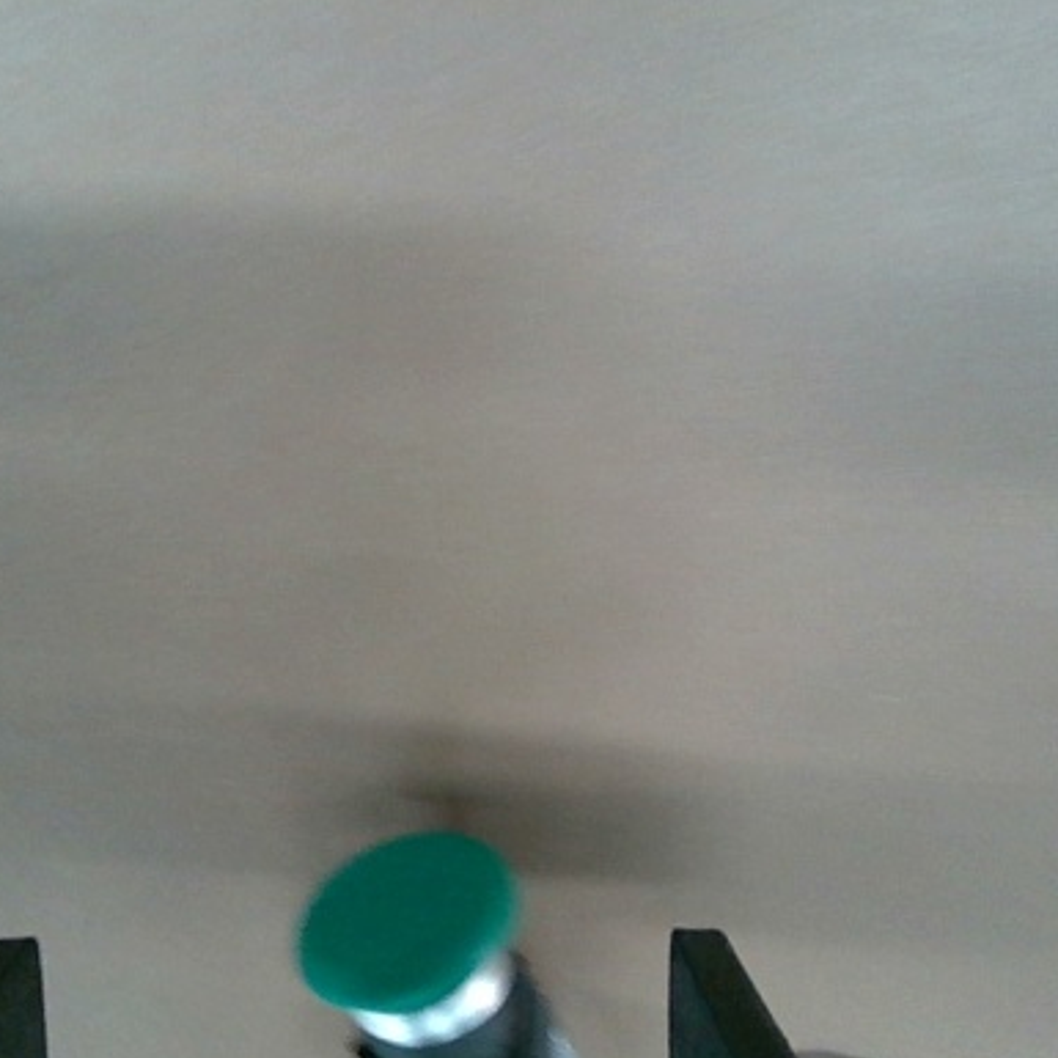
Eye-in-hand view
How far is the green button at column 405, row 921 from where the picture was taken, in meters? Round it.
0.18 m

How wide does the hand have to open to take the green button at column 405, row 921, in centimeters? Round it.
4 cm

